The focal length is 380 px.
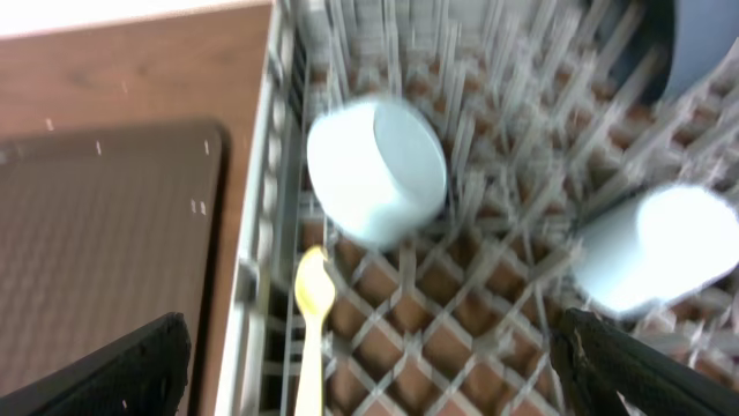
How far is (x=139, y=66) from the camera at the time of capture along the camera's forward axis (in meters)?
0.477

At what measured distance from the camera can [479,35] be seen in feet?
1.381

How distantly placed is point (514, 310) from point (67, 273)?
0.410 meters

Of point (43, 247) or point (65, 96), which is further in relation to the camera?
point (65, 96)

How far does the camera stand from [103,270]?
14.01 inches

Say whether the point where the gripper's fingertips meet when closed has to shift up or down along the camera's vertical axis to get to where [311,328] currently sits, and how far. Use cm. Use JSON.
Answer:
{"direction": "down", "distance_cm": 5.9}

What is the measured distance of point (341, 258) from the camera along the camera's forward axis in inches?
13.38

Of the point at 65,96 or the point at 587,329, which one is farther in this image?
the point at 65,96

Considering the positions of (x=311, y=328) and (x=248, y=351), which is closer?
(x=248, y=351)

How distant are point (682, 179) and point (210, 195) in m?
0.437

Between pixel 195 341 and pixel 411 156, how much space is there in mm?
237

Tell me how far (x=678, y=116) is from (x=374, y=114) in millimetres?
283

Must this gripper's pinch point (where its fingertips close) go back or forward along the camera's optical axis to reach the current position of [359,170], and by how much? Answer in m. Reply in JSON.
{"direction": "forward", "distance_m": 0.152}

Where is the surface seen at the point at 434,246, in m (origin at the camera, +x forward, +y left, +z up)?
(0.321, -0.059, -0.035)

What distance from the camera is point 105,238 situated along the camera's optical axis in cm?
37.1

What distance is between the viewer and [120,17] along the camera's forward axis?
514mm

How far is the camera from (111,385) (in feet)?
0.221

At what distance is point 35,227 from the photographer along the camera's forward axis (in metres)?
0.383

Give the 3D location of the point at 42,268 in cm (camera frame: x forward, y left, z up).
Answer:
(36.1, 31.6, -6.1)

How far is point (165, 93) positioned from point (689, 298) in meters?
0.560

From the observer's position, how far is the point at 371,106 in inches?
10.28

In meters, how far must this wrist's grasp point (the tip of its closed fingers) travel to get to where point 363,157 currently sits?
0.166

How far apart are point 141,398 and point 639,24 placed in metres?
0.432

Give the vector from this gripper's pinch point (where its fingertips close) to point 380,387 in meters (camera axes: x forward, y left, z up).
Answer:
(0.191, -0.011, -0.104)

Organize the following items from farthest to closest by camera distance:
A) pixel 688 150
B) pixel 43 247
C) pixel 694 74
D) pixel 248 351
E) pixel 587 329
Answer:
pixel 43 247
pixel 688 150
pixel 694 74
pixel 248 351
pixel 587 329

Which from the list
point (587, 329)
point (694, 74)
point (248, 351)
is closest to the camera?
point (587, 329)

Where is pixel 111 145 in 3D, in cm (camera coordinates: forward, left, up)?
(42.1, 28.8, 6.9)
